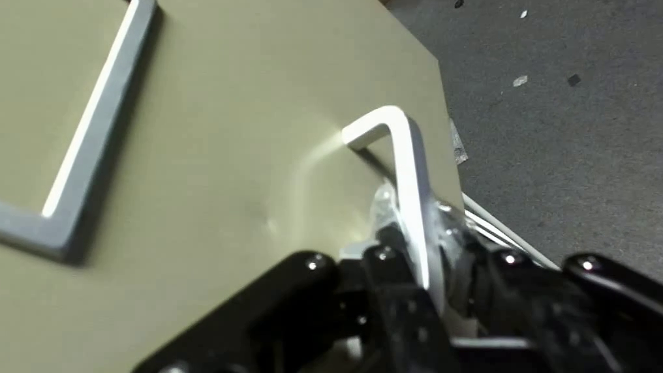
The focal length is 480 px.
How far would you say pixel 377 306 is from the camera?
10.2 cm

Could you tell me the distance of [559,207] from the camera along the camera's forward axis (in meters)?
1.382

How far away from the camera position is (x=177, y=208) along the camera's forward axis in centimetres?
13.8

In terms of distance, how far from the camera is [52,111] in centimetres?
12.5

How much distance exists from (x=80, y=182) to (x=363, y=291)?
0.076 m

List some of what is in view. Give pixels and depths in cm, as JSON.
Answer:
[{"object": "handle", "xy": [407, 158], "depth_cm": 16.8}]

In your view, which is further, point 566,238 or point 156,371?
point 566,238

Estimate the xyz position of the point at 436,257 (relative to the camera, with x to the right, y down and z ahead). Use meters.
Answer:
(0.032, 0.022, 0.148)

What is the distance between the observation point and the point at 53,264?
109 mm

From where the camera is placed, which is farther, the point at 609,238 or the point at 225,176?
the point at 609,238

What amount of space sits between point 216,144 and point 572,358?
0.120 m

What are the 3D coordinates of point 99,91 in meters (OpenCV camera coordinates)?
(-0.067, -0.027, 0.136)

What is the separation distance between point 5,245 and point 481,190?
5.239 ft

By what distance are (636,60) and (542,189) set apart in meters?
0.448

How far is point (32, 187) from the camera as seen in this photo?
0.113m

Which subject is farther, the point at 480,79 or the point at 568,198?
the point at 480,79

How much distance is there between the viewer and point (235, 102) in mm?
180

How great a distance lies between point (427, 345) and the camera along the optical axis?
86 millimetres
